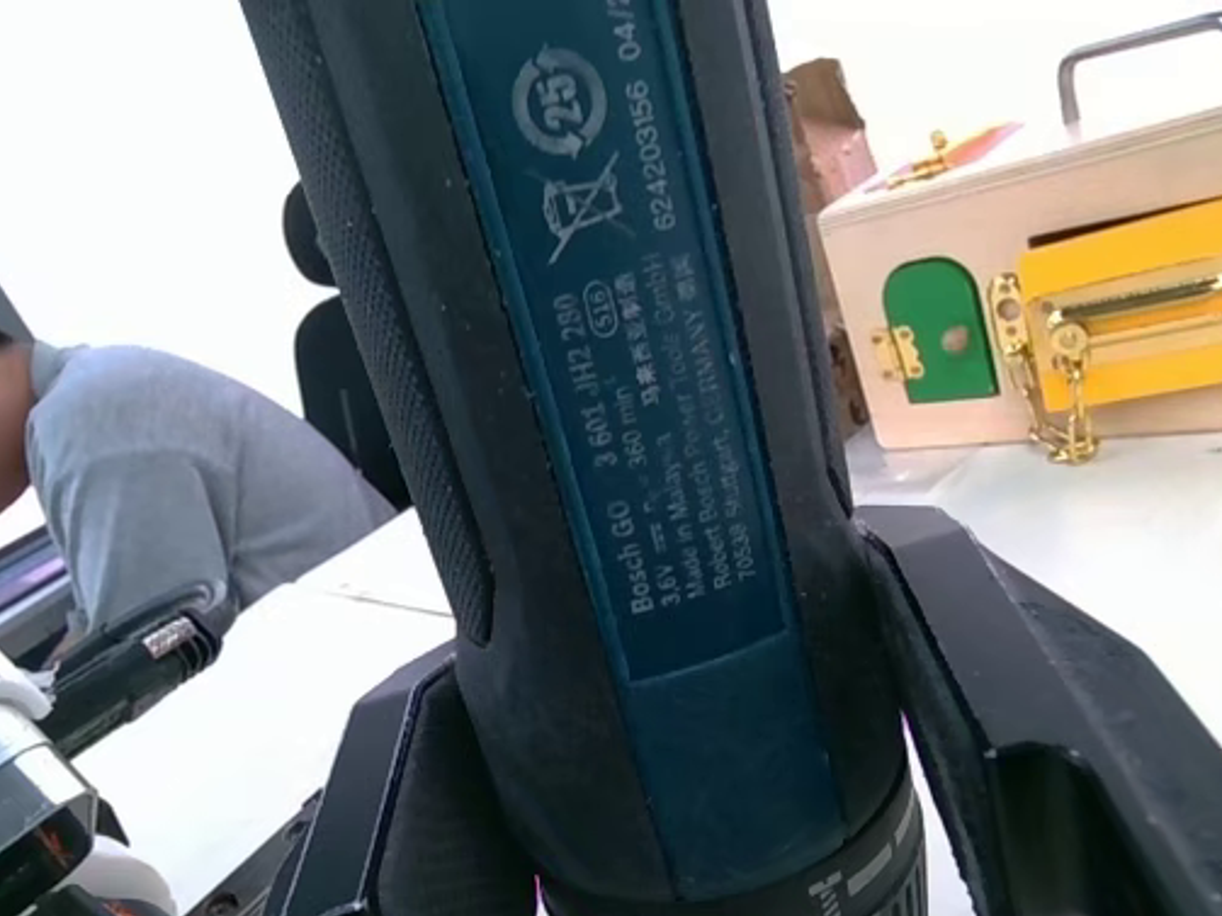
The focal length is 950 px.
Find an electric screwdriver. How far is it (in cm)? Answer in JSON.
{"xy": [552, 188], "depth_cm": 5.9}
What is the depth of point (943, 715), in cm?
6.1
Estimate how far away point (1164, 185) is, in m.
0.336
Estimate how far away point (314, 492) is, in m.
0.974
